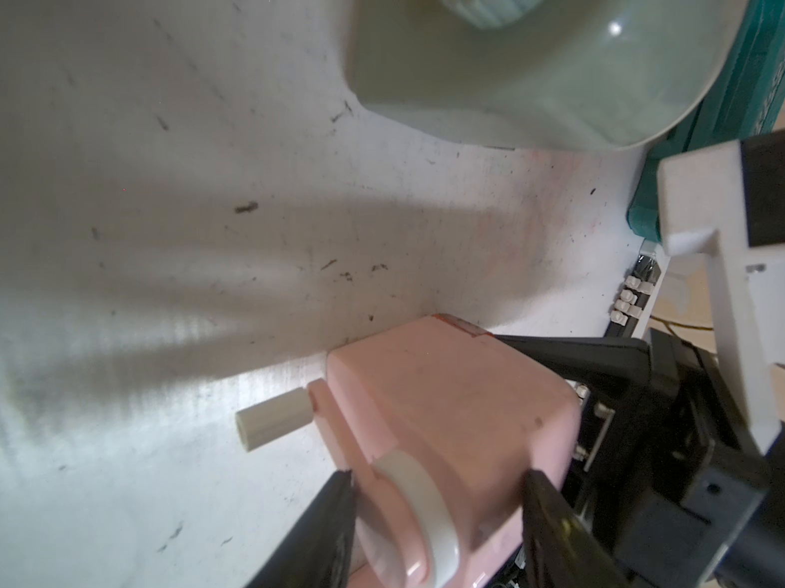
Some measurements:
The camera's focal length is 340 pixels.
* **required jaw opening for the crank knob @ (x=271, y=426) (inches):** 0.5
